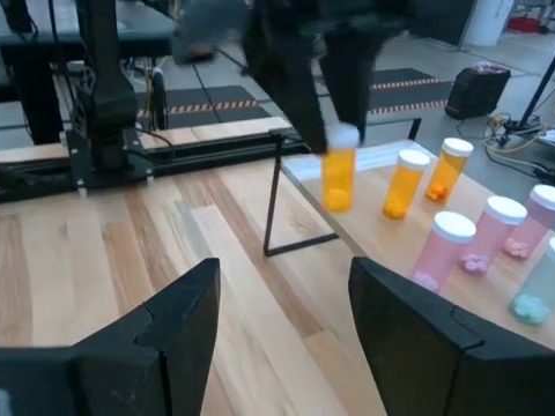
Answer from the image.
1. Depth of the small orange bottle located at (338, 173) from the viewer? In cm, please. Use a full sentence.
The small orange bottle located at (338, 173) has a depth from the camera of 27 cm.
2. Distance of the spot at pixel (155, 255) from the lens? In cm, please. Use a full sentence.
The camera sees the spot at pixel (155, 255) at a depth of 49 cm.
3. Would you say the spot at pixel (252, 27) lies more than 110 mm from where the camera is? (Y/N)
Y
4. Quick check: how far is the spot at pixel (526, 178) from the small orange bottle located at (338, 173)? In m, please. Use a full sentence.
The Euclidean distance from the spot at pixel (526, 178) to the small orange bottle located at (338, 173) measures 2.88 m.
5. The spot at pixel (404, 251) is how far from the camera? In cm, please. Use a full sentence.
From the viewpoint of this photo, the spot at pixel (404, 251) is 33 cm away.
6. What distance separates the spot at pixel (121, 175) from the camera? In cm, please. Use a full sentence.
Along the camera's viewing axis, the spot at pixel (121, 175) is 59 cm out.
